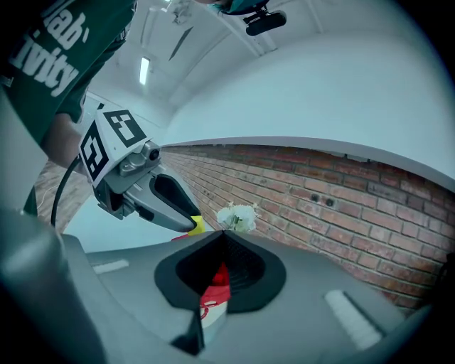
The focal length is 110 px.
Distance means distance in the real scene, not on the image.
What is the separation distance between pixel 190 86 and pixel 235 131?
3.096 metres

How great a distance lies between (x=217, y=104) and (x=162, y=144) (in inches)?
100.21

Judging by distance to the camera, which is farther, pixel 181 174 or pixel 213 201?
pixel 181 174

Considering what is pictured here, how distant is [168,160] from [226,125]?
2.068 meters

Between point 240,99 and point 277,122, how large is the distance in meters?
0.569

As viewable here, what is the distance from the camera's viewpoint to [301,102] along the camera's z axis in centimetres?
45.3

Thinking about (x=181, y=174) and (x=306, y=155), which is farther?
(x=181, y=174)

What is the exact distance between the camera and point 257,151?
737 millimetres

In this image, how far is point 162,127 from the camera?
354.2 centimetres

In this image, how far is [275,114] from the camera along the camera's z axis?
557 mm

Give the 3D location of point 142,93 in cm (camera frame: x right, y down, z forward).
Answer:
(-311.9, -317.6, 273.0)

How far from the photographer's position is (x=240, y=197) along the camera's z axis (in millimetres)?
718

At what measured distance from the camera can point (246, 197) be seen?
68.8 centimetres

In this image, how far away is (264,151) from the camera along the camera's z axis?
27.50 inches

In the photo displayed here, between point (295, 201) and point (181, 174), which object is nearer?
point (295, 201)

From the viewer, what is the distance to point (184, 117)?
7.019 feet

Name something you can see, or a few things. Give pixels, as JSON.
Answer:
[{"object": "yellow block", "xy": [200, 224]}]

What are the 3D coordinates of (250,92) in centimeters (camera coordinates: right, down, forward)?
(21.1, -78.7, 80.7)
